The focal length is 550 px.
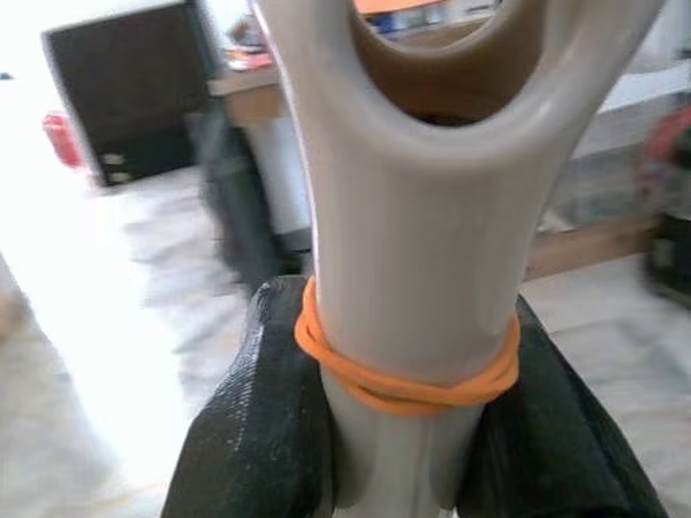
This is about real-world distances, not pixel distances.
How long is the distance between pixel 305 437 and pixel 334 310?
1.5cm

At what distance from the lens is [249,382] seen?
0.064 metres

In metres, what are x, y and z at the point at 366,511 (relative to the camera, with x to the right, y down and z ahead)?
(0.003, 0.035, 0.075)

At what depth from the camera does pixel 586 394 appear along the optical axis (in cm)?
6.4

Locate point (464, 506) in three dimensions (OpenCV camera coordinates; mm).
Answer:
(16, 34, 74)

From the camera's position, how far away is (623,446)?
58mm

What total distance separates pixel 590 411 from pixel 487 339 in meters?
0.016

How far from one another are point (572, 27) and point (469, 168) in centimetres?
1.6

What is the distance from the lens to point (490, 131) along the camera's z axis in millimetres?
54

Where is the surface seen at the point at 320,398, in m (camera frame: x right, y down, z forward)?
(-0.003, 0.016, 0.064)

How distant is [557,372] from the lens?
0.215 feet

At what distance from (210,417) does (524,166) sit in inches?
1.71

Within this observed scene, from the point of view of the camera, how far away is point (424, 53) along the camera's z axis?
0.064m

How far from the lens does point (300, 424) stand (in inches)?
2.36

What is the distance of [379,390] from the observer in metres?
0.058

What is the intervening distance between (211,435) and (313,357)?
1.4cm

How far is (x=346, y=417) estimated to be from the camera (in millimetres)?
63

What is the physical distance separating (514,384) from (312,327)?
0.080 ft
